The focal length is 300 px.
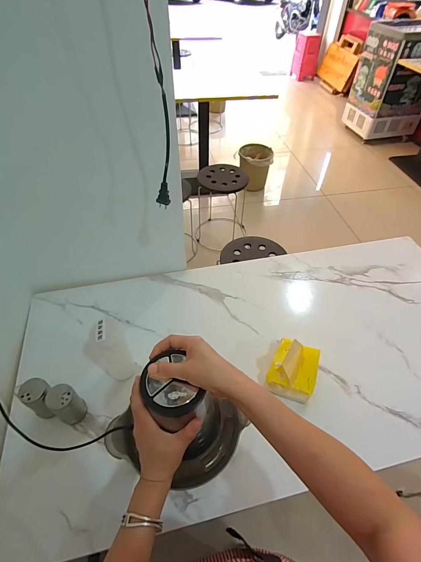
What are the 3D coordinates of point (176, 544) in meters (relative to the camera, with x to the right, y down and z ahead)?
(-0.106, 0.804, 0.900)

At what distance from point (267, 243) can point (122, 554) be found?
1220mm

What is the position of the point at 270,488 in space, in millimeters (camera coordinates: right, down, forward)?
(106, 372, 530)

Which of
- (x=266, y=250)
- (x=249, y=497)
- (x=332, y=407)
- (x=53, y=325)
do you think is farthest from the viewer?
(x=266, y=250)

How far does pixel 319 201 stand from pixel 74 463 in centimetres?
224.8

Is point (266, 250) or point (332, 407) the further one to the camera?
point (266, 250)

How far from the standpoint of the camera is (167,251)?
0.819m

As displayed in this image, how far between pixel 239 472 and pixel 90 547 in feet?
0.894

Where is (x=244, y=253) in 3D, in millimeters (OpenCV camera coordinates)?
(155, -123, 1374)

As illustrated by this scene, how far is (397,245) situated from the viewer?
0.958 metres

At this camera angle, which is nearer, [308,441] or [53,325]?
[308,441]

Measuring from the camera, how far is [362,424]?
61.8cm

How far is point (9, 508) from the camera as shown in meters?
0.514

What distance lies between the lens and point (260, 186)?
2315 mm

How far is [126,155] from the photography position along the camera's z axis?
0.640m

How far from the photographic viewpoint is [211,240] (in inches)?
84.26

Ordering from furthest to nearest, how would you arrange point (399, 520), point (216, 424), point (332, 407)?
point (332, 407)
point (216, 424)
point (399, 520)

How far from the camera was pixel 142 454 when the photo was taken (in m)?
0.387

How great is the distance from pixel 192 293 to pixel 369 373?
472 mm

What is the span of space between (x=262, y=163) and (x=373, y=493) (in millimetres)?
2234

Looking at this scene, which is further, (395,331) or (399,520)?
(395,331)

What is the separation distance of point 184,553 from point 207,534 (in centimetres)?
8.4

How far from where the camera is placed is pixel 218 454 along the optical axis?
0.456 meters
